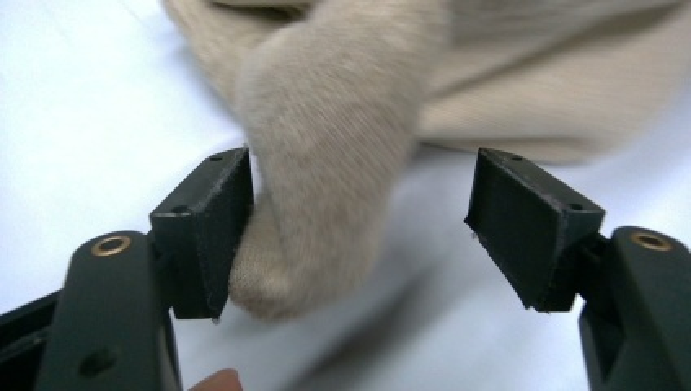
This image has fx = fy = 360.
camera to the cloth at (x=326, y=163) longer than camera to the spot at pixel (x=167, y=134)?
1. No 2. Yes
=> 1
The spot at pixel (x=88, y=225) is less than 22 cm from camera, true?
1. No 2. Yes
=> 2
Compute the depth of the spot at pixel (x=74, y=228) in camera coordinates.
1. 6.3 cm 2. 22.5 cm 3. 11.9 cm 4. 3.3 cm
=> 3
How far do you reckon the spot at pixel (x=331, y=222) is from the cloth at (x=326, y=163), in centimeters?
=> 1.4 cm
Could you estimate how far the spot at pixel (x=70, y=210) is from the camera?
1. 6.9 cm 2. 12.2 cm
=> 2
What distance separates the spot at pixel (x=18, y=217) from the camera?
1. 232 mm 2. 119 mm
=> 2
